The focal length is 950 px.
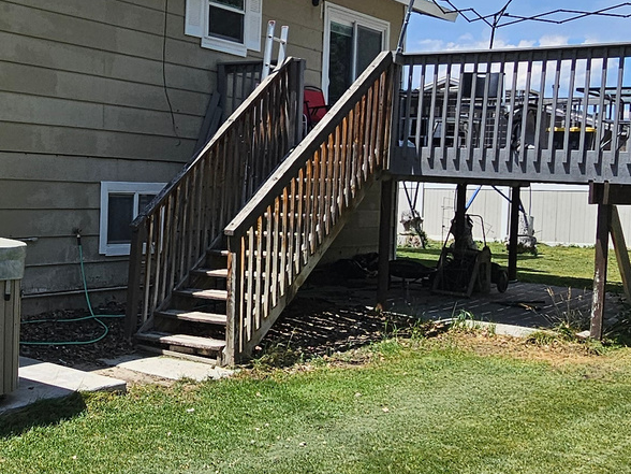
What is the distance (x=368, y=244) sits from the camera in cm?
1414

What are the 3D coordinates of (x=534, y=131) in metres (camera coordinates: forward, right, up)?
(9.10, 1.88, 0.95)

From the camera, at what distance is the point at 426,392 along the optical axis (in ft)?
21.9

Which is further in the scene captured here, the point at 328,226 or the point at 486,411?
the point at 328,226

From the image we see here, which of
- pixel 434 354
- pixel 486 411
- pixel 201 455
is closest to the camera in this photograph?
pixel 201 455

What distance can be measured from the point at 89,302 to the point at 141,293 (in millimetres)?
1069

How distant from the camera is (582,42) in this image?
8.72 meters

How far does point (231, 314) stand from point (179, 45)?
12.7ft

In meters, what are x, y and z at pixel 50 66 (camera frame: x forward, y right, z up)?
(8.39, -2.44, 1.57)

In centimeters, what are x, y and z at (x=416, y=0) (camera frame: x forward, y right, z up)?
(1358, 128, 326)

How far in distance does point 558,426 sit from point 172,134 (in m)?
5.34

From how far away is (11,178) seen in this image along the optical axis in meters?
8.03

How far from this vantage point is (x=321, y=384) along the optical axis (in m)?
6.77

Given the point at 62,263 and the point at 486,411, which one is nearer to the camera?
the point at 486,411

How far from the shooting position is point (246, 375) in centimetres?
693

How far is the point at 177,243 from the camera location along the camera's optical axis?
824 centimetres

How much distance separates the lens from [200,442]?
509 cm

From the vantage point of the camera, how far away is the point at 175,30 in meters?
9.83

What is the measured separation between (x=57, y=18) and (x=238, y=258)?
3.05m

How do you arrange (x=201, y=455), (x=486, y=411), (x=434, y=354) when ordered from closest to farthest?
(x=201, y=455)
(x=486, y=411)
(x=434, y=354)

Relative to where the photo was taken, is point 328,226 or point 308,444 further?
point 328,226

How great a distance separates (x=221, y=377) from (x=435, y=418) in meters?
1.61

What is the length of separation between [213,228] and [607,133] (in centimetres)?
349
